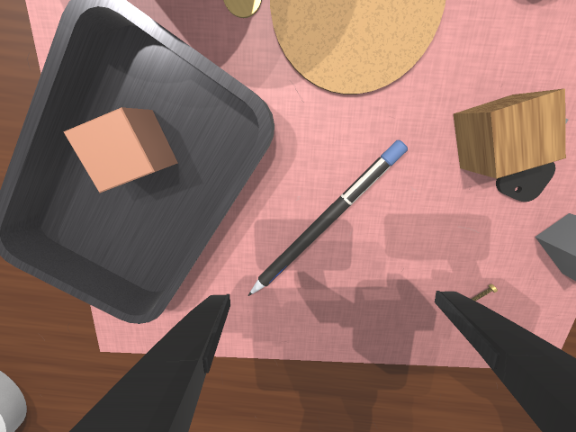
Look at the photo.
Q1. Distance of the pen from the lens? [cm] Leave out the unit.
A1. 16.8

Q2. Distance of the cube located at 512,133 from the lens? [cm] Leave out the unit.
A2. 13.0

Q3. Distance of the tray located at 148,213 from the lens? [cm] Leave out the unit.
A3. 17.4

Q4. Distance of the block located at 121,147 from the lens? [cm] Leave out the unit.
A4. 13.1

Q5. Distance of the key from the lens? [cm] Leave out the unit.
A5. 16.6

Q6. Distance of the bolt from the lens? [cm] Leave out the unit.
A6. 19.0

